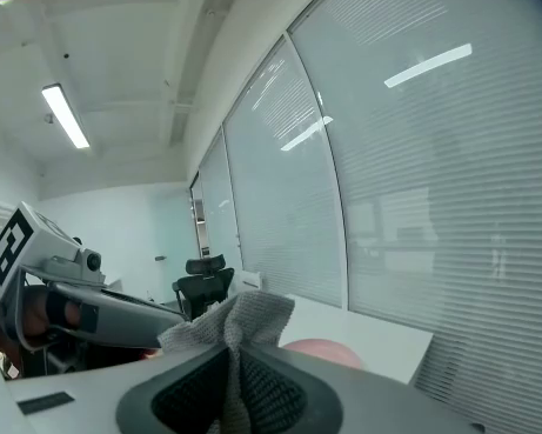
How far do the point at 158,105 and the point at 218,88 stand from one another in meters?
1.307

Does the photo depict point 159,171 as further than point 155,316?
Yes

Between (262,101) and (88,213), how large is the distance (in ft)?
11.043

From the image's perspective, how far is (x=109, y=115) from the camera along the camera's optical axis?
78.77 inches

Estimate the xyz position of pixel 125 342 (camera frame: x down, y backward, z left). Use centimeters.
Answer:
(8.0, -7.3, 9.4)

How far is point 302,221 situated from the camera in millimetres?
1006

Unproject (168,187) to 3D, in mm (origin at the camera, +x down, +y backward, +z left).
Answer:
(-630, -3087, 1926)

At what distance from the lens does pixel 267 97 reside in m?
1.158

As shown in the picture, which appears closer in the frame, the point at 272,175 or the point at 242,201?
the point at 272,175

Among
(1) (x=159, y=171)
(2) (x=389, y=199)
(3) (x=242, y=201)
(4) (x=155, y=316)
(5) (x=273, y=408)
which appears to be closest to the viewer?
(5) (x=273, y=408)

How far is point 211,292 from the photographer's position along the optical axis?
4.684ft

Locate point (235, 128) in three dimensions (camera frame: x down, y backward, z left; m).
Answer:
(-0.814, -1.568, 0.297)

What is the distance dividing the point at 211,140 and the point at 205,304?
6.056 ft

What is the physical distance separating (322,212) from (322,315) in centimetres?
49.0

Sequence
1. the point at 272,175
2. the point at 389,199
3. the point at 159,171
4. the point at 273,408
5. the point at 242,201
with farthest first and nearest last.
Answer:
the point at 159,171 → the point at 242,201 → the point at 272,175 → the point at 389,199 → the point at 273,408

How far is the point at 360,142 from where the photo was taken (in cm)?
71.0

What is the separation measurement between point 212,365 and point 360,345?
2.040 ft

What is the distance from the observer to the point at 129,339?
0.075 meters

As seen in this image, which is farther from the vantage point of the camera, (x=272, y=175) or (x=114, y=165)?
(x=114, y=165)

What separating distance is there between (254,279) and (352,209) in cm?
98.0

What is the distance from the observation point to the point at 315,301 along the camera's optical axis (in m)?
0.895

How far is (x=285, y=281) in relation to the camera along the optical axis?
1.145m

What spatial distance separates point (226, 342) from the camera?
8.9 centimetres
